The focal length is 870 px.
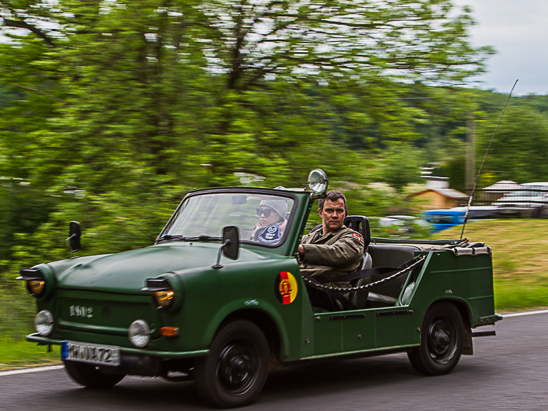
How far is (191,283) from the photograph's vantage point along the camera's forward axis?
609cm

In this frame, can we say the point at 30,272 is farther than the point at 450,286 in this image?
No

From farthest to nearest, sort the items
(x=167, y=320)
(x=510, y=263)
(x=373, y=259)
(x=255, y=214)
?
(x=510, y=263)
(x=373, y=259)
(x=255, y=214)
(x=167, y=320)

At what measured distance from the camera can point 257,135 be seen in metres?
14.6

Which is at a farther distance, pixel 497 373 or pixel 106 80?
pixel 106 80

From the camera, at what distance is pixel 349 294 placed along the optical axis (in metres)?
7.76

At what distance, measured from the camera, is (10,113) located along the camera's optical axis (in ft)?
57.2

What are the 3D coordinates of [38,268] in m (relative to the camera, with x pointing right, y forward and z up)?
(-1.87, 6.85, -0.50)

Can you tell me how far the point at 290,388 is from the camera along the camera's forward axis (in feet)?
24.6

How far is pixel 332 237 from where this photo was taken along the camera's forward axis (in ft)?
25.7

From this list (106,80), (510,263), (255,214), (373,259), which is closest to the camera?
(255,214)

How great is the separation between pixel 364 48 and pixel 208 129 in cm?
321

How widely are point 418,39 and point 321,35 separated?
5.73 feet

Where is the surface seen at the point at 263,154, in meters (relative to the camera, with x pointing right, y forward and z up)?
(-0.18, 14.60, 0.86)

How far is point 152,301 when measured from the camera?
6.05 metres

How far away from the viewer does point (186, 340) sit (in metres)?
6.05

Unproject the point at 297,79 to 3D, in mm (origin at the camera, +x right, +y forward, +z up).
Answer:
(417, 15379, 2228)

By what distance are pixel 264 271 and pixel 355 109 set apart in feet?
30.2

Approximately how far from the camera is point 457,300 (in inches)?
335

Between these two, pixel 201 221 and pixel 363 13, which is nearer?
pixel 201 221

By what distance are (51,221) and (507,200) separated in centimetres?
3085

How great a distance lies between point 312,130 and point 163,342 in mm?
9499

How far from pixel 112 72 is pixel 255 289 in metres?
8.39
